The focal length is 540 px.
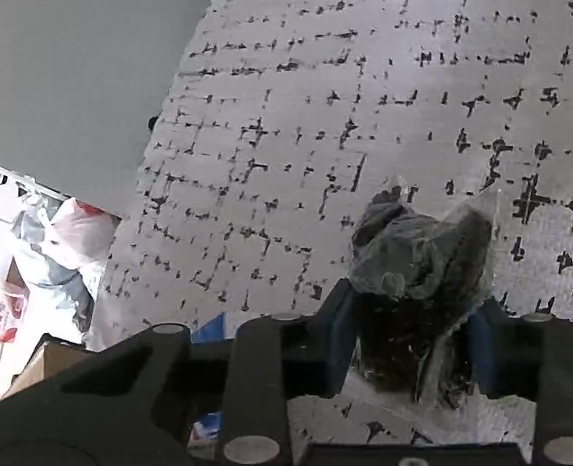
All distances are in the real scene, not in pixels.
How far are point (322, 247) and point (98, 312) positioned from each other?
0.265 meters

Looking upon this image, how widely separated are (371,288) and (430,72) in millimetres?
154

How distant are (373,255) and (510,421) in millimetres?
85

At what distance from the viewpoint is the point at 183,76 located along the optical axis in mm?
452

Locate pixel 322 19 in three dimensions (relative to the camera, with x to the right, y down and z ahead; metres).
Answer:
(0.020, -0.133, 0.324)

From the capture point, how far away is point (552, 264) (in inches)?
6.88

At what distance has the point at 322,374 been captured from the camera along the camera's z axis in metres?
0.096

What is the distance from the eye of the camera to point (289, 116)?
0.323 m

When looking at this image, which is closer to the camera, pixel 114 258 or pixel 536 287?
pixel 536 287

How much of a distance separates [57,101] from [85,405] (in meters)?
1.322

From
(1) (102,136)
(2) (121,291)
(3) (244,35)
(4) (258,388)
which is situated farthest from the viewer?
(1) (102,136)

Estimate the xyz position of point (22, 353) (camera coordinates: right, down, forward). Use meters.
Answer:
(-1.157, 0.533, 2.122)

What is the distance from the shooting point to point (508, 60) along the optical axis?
0.212 metres

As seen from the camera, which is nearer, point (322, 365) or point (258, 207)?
point (322, 365)

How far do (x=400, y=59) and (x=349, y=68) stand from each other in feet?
0.119

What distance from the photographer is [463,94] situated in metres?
0.227

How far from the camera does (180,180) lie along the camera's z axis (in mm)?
405

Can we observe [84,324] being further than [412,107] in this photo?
Yes

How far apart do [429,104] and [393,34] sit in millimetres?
53

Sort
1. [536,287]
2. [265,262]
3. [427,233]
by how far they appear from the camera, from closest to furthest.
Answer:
[427,233] → [536,287] → [265,262]

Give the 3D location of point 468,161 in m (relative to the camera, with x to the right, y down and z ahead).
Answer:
(0.075, -0.029, 0.215)

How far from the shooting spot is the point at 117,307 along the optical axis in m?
0.431

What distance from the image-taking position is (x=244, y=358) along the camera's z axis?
0.086 m
